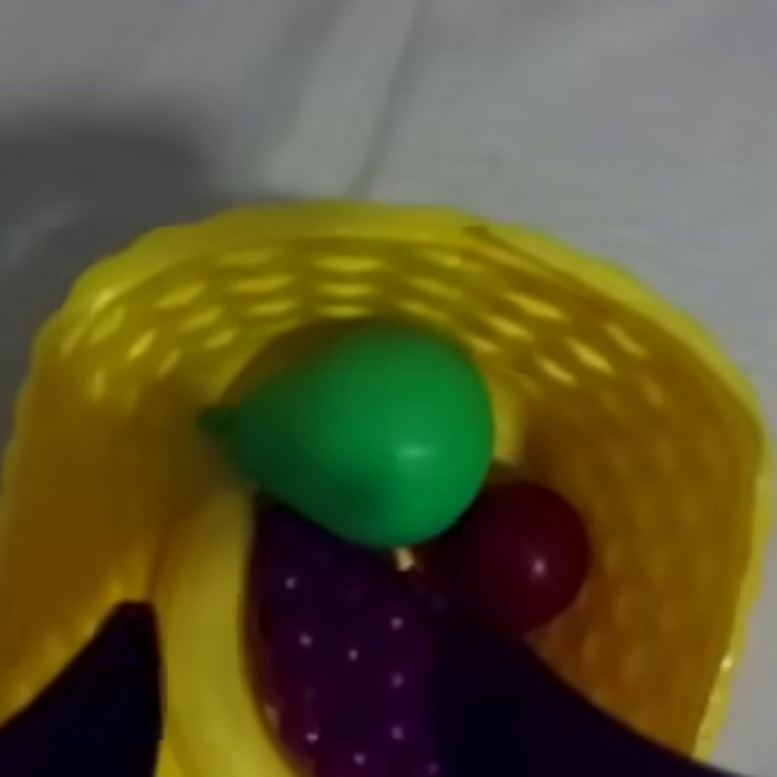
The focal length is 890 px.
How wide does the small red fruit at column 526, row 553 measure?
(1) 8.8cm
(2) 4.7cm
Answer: 2
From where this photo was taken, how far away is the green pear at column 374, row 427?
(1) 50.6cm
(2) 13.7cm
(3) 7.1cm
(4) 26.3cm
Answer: 4
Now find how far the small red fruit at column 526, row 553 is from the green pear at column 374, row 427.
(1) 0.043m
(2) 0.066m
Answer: 2
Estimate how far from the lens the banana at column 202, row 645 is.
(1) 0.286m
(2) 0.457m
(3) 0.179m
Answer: 1
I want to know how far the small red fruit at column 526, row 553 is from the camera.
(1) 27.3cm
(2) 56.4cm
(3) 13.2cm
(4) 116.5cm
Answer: 1
